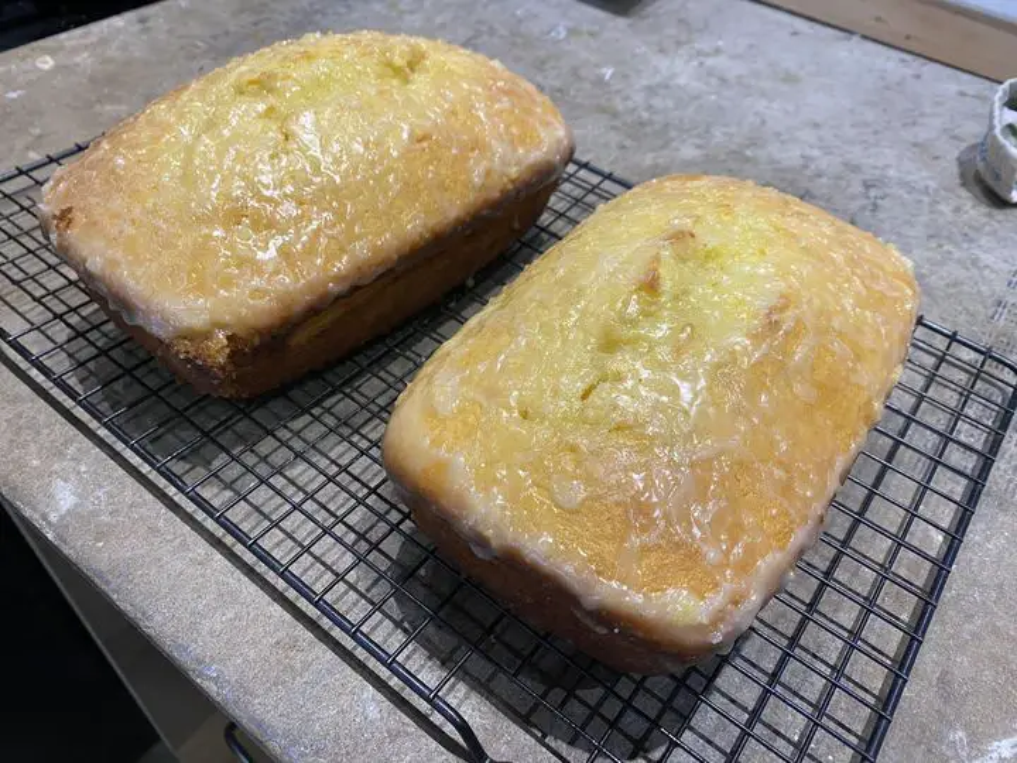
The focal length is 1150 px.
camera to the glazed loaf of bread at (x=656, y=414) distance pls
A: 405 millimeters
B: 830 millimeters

A

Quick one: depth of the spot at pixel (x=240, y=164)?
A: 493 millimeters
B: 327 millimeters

A

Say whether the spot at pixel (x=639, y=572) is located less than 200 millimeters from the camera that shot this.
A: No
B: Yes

A

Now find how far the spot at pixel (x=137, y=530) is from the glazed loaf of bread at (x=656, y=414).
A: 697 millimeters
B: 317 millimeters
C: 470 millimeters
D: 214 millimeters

D

